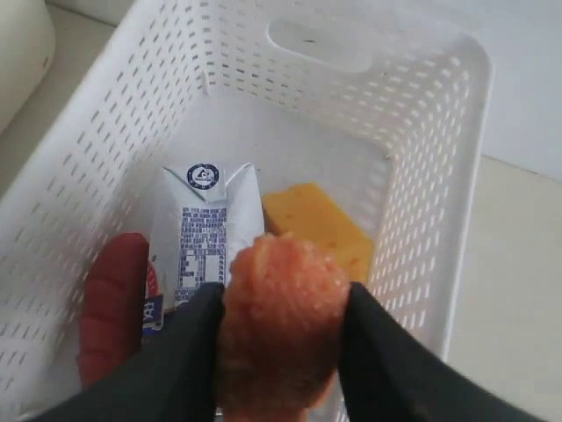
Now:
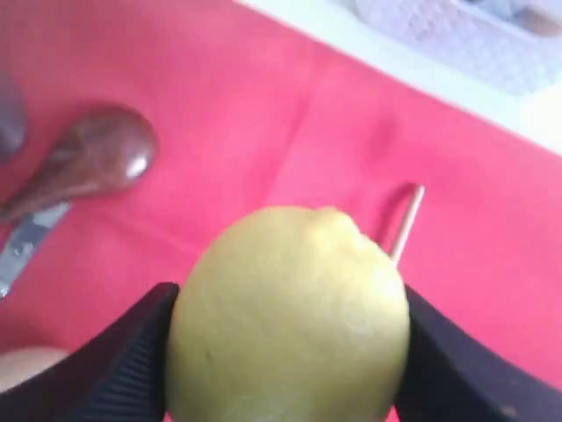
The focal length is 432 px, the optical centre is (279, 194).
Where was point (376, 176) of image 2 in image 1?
out of view
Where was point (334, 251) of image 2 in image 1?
moved
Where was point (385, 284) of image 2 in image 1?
moved
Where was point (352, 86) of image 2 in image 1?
out of view
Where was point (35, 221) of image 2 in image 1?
out of view
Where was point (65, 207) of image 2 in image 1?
out of view
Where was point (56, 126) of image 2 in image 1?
out of view
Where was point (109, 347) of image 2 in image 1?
on the gripper
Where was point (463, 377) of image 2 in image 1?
on the gripper
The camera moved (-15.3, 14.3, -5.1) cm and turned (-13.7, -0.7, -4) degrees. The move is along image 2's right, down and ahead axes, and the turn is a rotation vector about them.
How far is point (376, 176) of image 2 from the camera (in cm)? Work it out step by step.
In image 1: out of view, so can't triangulate
Estimated depth ≈ 23.8 cm
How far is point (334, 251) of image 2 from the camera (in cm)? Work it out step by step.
In image 1: it moved, so can't triangulate
Estimated depth ≈ 9.0 cm
